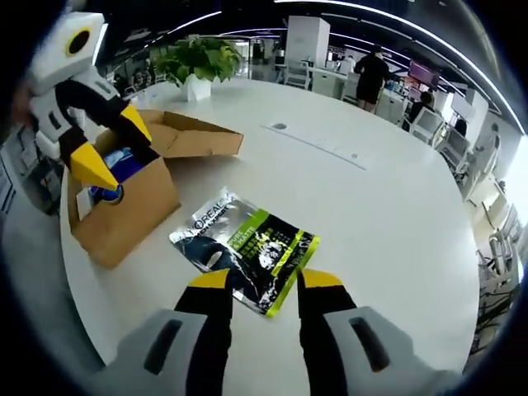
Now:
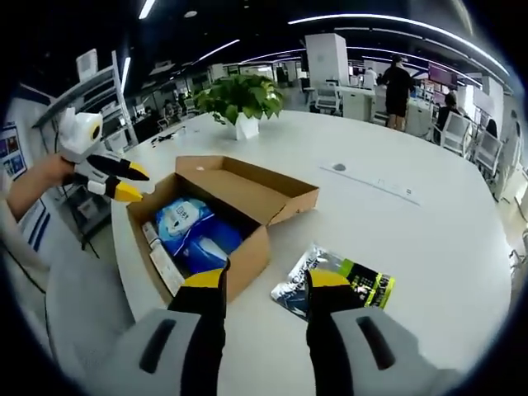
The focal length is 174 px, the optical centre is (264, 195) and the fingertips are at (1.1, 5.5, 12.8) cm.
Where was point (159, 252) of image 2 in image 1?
[83, 193]
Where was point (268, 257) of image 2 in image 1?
[174, 199]
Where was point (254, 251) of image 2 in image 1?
[151, 184]
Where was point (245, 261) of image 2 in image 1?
[143, 196]
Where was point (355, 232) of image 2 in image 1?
[278, 183]
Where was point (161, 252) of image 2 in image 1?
[84, 193]
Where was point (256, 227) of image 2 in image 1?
[154, 159]
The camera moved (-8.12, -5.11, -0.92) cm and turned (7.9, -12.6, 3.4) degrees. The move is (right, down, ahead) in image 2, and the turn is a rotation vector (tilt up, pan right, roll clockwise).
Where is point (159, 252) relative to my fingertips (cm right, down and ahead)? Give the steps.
Same point in image 1: (83, 193)
Lens distortion: too large to triangulate
Depth ≈ 22.8 cm
Right of the camera ≈ -16.5 cm
Down from the camera ≈ 9.0 cm
Offset = (right, down, depth) − fingertips = (-16.5, 9.0, 22.8) − (1.1, 5.5, 12.8) = (-17.6, 3.5, 10.0) cm
Would the fingertips close on that exact spot? no
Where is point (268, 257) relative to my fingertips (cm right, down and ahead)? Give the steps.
Same point in image 1: (174, 199)
Lens distortion: too large to triangulate
Depth ≈ 25.2 cm
Right of the camera ≈ 0.6 cm
Down from the camera ≈ 9.5 cm
Offset = (right, down, depth) − fingertips = (0.6, 9.5, 25.2) − (1.1, 5.5, 12.8) = (-0.5, 4.0, 12.4) cm
Would the fingertips close on that exact spot? no
